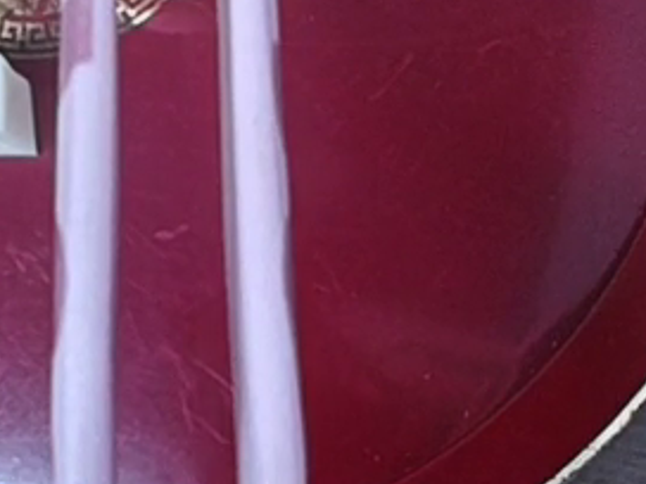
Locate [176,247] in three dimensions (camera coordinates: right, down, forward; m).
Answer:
(-0.029, 0.001, 0.157)

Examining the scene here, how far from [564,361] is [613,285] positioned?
0.062 feet

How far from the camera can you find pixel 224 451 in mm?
156

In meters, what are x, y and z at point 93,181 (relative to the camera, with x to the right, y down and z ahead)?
(-0.020, -0.005, 0.068)

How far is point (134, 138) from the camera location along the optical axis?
157mm

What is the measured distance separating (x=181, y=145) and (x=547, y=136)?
0.074 meters

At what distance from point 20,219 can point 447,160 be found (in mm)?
87

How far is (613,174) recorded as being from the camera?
0.532 feet

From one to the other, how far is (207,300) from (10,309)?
1.59 inches

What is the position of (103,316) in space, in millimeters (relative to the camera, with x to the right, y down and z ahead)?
(-19, 6, 67)

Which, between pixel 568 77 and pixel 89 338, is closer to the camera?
pixel 89 338

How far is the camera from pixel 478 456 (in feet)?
0.498

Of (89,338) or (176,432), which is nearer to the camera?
(89,338)

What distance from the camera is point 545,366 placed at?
0.159m

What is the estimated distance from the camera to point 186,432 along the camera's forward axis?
0.156 meters

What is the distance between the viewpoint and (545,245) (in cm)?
16.1

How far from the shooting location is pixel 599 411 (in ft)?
0.456

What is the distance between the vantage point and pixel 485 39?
16.2 centimetres

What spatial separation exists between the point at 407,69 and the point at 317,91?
0.74 inches
